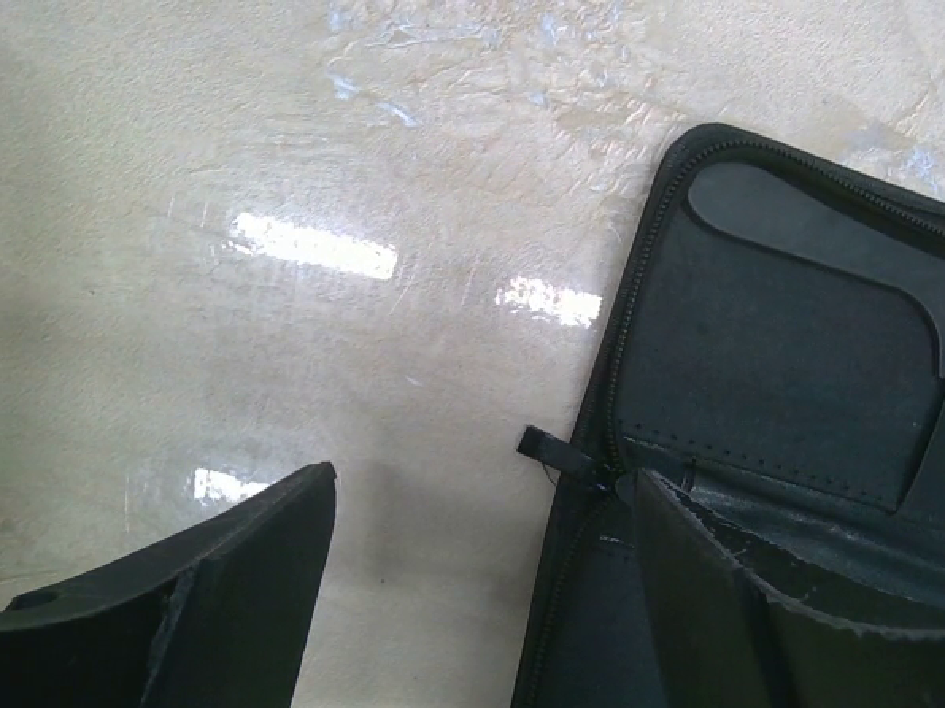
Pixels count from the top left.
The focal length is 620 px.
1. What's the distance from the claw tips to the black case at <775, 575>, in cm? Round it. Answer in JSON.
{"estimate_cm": 8}
